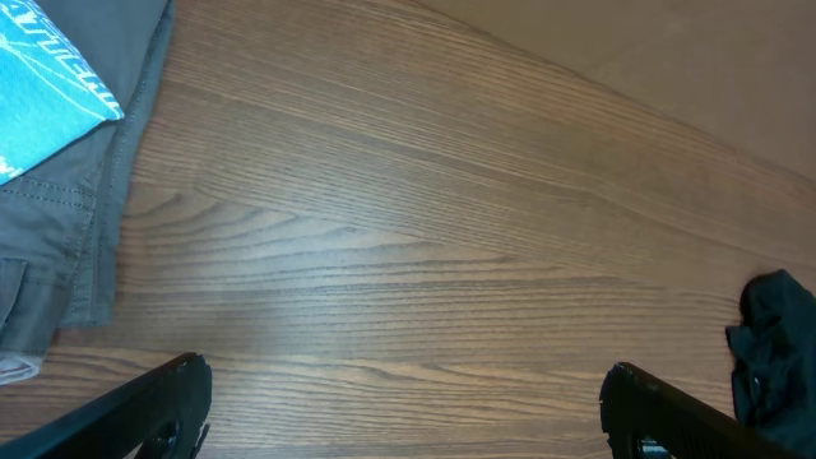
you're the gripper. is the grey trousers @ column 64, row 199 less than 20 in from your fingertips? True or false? True.
